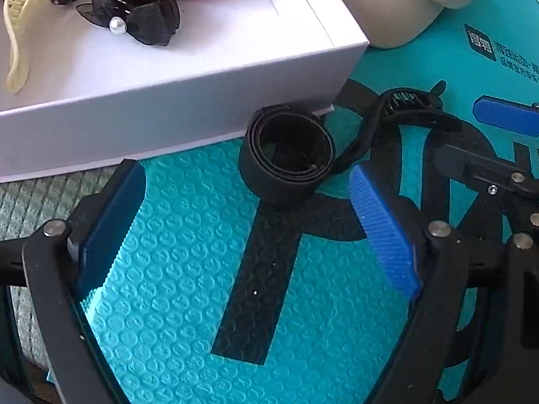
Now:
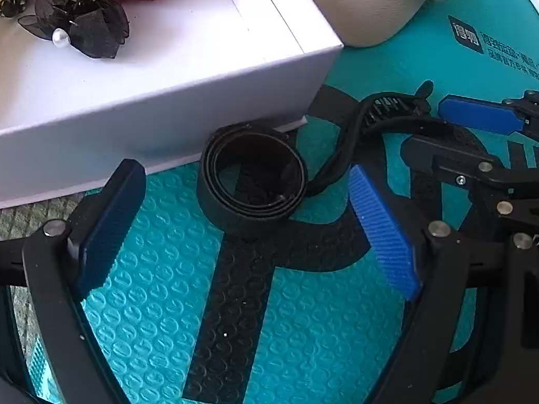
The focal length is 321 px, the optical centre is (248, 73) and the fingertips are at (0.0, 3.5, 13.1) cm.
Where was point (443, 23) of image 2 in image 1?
[459, 30]
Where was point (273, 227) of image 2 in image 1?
[302, 197]
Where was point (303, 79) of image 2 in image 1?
[333, 70]
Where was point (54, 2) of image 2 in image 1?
out of view
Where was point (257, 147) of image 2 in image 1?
[292, 127]
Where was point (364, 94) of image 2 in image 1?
[384, 88]
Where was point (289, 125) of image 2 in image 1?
[319, 111]
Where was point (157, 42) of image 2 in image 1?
[204, 33]
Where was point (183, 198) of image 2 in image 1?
[225, 169]
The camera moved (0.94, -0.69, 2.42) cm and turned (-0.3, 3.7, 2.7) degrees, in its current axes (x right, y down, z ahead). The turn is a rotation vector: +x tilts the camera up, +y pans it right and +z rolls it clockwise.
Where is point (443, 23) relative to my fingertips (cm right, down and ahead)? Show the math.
In image 1: (459, 30)
Lens distortion: too large to triangulate
Depth by eye ≈ 25.2 cm
Right of the camera ≈ 17.9 cm
Down from the camera ≈ -4.6 cm
From the fingertips = (right, down, depth) - fingertips = (17.9, -4.6, 25.2) - (0.0, 3.5, 13.1) = (17.9, -8.1, 12.1) cm
Between the fingers? no
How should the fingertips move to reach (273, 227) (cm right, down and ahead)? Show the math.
In image 1: (302, 197)
Lens distortion: too large to triangulate
Depth by eye ≈ 11.6 cm
Right of the camera ≈ 1.0 cm
Down from the camera ≈ 6.1 cm
From the fingertips = (right, down, depth) - fingertips = (1.0, 6.1, 11.6) - (0.0, 3.5, 13.1) = (1.0, 2.6, -1.5) cm
Between the fingers? no
